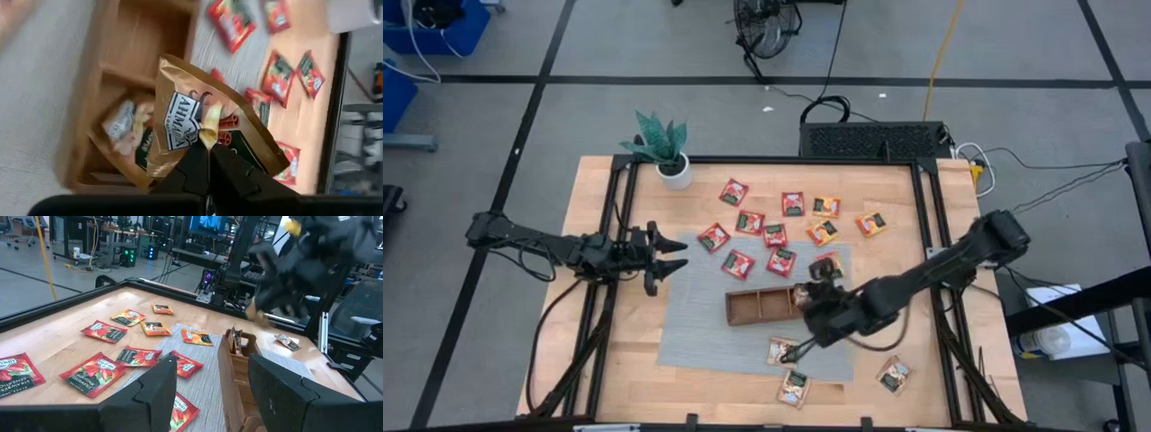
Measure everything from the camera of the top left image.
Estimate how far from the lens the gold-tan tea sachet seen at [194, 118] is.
I'd estimate 104 mm.
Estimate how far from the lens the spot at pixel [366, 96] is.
I'd estimate 2760 mm.
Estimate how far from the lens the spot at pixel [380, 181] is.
I'd estimate 1503 mm.
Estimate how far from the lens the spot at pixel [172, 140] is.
I'd estimate 107 mm.
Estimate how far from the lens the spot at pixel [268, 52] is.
I'd estimate 356 mm.
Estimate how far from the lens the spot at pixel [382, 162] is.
I'd estimate 1564 mm.
